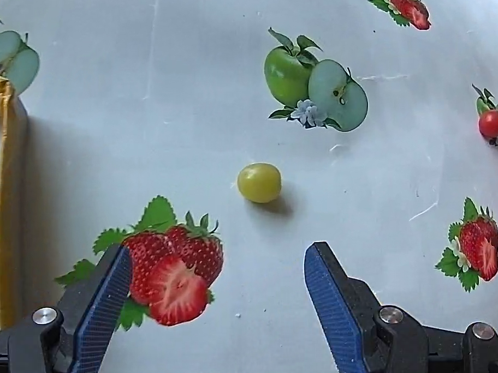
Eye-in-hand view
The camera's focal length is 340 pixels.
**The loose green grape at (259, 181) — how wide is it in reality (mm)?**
That'd be about 27 mm.

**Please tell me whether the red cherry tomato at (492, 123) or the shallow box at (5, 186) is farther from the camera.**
The red cherry tomato is farther.

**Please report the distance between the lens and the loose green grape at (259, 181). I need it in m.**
Approximately 0.194 m.

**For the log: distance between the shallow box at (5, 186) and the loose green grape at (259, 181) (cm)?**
Approximately 14.0 cm.

